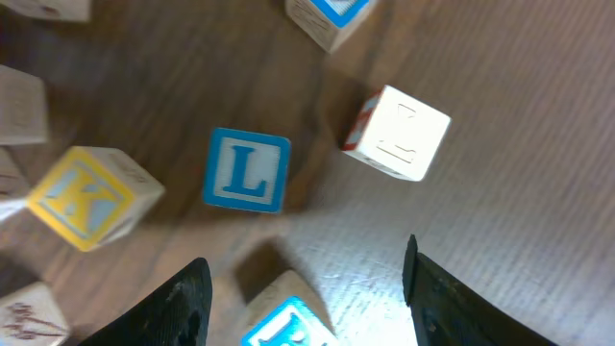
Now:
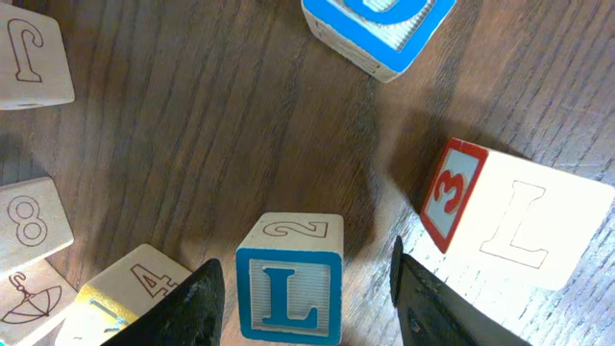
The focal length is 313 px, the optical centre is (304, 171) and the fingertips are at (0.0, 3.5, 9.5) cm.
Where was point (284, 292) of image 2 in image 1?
[244, 166]
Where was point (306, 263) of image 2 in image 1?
[264, 144]
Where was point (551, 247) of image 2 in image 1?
[417, 149]
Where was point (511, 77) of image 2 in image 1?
[408, 66]
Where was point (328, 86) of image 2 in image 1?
[291, 50]
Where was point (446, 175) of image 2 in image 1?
[361, 115]
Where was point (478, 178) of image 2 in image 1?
[378, 101]
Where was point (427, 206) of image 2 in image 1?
[347, 139]
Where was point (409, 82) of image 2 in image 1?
[345, 58]
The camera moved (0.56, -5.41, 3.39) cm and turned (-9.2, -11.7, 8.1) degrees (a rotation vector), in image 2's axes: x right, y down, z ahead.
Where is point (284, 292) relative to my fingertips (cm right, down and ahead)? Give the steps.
Match in image 1: (244, 166)
Lens distortion: small
Corrected for the turn = (244, 166) rotated by (9.2, 11.7, -8.1) degrees = (305, 120)
Parallax in y = 120 - 292 = -172 px
Pixels from centre = 120 - 171 = -51 px
Depth = (focal length * move down - pixels from centre * move ahead) / parallax = (313 * (-5.41) - (-51) * 3.39) / (-172) = (-1693.33 - (-172.89)) / (-172) = -1520.44 / (-172) = 8.8 cm
Right of the camera = (x - centre x) * depth / focal length = (284 - 304) * 8.8 / 313 = -0.6 cm
Down from the camera = (y - centre y) * depth / focal length = (292 - 171) * 8.8 / 313 = 3.4 cm
Offset = (right, down, depth) - fingertips = (-0.6, 3.4, 8.8) - (0.0, 3.5, 9.5) = (-0.6, -0.1, -0.7) cm
Between the fingers? yes
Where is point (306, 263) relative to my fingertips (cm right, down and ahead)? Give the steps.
Match in image 1: (264, 144)
Lens distortion: small
Corrected for the turn = (264, 144) rotated by (9.2, 11.7, -8.1) degrees = (321, 94)
Parallax in y = 94 - 263 = -169 px
Pixels from centre = 94 - 171 = -77 px
Depth = (focal length * move down - pixels from centre * move ahead) / parallax = (313 * (-5.41) - (-77) * 3.39) / (-169) = (-1693.33 - (-261.03)) / (-169) = -1432.3 / (-169) = 8.5 cm
Right of the camera = (x - centre x) * depth / focal length = (306 - 304) * 8.5 / 313 = 0.1 cm
Down from the camera = (y - centre y) * depth / focal length = (263 - 171) * 8.5 / 313 = 2.5 cm
Offset = (right, down, depth) - fingertips = (0.1, 2.5, 8.5) - (0.0, 3.5, 9.5) = (0.1, -1.0, -1.0) cm
Between the fingers? maybe
